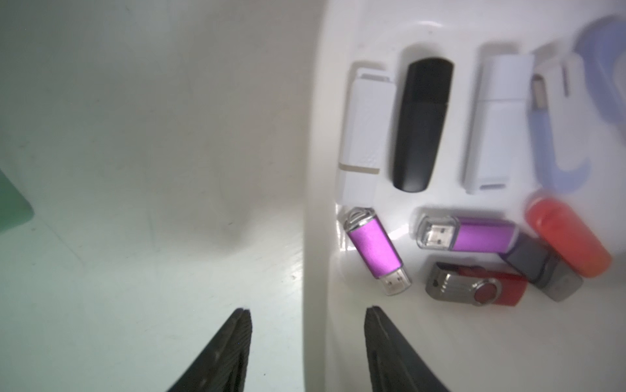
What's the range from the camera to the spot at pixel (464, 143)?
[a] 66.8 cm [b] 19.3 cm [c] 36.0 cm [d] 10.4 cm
[d]
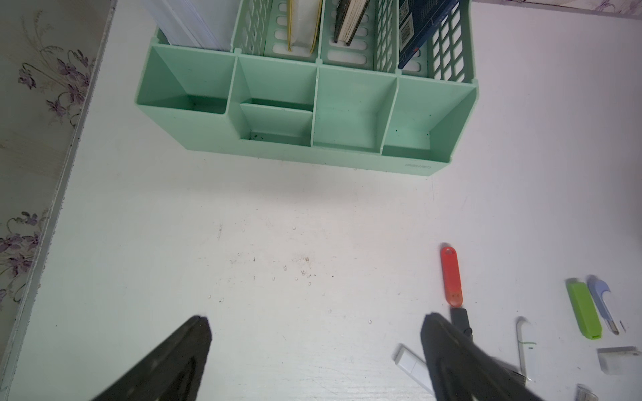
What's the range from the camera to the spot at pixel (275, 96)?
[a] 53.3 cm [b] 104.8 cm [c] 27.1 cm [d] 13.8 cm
[c]
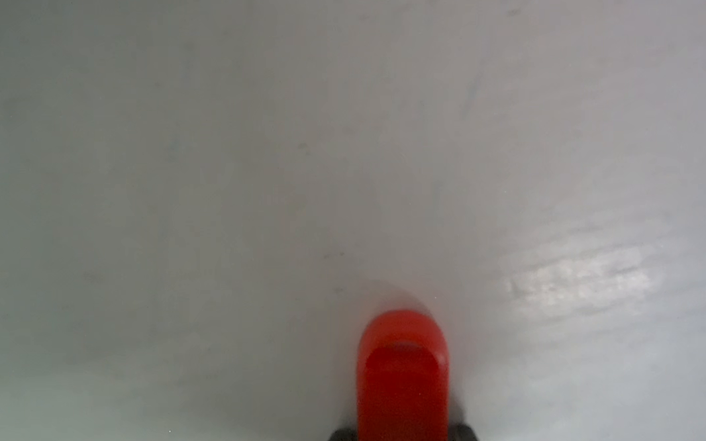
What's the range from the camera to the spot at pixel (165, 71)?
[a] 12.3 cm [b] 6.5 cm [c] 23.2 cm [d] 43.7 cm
[b]
